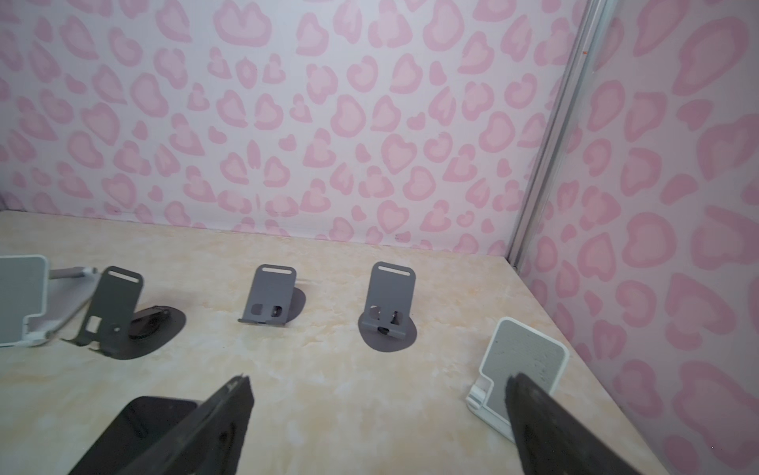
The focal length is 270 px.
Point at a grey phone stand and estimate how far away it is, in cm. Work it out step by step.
Location: (275, 304)
Edges: (249, 292), (305, 300)
Apparent size = sqrt((305 - 249)^2 + (300 - 292)^2) = 57 px
True size ≈ 8.4 cm
Depth = focal length * true size / apparent size = 270 * 8.4 / 57 = 39.8 cm
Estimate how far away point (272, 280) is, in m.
0.382
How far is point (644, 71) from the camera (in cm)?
38.1
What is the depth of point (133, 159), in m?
0.567
